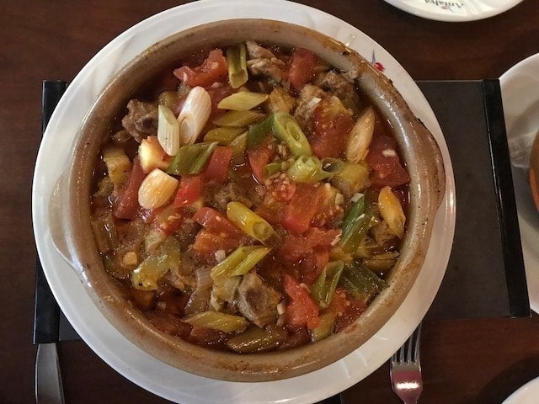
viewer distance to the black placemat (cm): 57
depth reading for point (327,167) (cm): 49
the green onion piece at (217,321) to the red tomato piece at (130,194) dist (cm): 9
